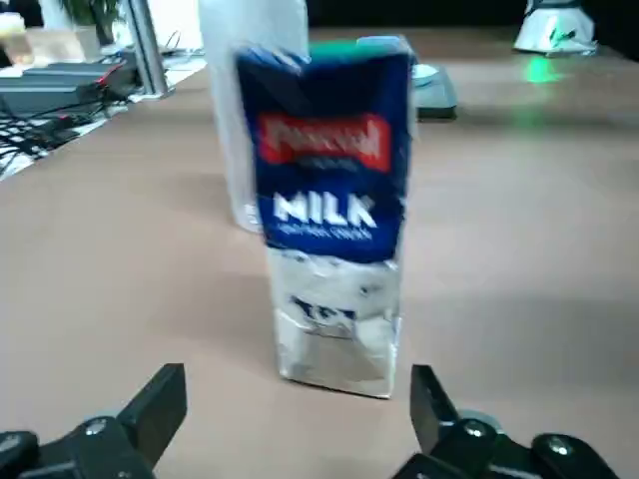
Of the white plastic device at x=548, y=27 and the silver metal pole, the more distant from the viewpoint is the white plastic device.
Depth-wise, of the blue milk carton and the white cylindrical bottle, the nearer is the blue milk carton.
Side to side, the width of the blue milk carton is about 7 centimetres.
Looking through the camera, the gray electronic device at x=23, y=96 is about 75 centimetres away.
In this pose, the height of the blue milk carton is 20 centimetres.
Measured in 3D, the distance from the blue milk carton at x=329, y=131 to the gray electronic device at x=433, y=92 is 68 centimetres.
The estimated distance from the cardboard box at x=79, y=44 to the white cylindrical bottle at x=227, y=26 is 142 centimetres.
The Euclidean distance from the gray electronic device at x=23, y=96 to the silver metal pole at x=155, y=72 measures 25 centimetres.
